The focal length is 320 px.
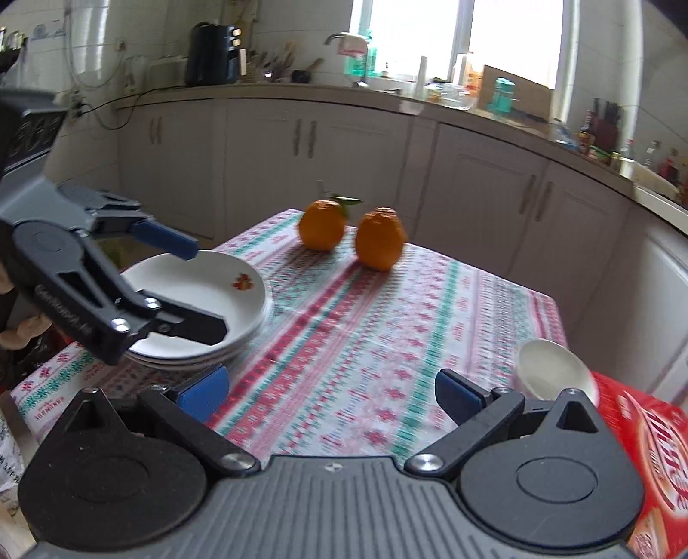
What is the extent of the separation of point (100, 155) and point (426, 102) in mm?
1675

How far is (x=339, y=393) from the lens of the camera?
291 millimetres

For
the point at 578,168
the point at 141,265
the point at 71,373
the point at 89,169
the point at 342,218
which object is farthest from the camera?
the point at 89,169

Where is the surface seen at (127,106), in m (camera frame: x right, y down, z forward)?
(-1.108, -1.016, 1.232)

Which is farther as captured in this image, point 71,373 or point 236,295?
point 236,295

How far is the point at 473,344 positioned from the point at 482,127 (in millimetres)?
783

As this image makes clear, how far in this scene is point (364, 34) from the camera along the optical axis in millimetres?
1229

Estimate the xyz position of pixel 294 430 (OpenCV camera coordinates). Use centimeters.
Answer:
(-3.3, 11.3, 25.2)

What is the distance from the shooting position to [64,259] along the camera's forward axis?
106 millimetres

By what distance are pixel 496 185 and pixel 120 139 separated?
6.251 feet

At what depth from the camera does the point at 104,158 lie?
1349 mm

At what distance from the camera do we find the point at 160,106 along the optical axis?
1197 mm

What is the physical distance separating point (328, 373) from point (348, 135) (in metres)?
0.953

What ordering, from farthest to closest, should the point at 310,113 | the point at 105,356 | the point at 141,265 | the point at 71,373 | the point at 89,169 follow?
the point at 89,169 → the point at 310,113 → the point at 141,265 → the point at 71,373 → the point at 105,356

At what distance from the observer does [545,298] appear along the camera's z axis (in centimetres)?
50.5

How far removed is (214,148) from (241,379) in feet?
4.131

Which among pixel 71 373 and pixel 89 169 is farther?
pixel 89 169

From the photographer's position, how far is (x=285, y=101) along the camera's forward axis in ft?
3.349

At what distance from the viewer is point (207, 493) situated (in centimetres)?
4.6

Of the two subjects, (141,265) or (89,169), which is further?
(89,169)

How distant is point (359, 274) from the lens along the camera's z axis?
1.544ft

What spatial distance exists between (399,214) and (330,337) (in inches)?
33.64

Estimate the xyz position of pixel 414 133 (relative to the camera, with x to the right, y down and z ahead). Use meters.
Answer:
(0.267, -0.533, 0.935)
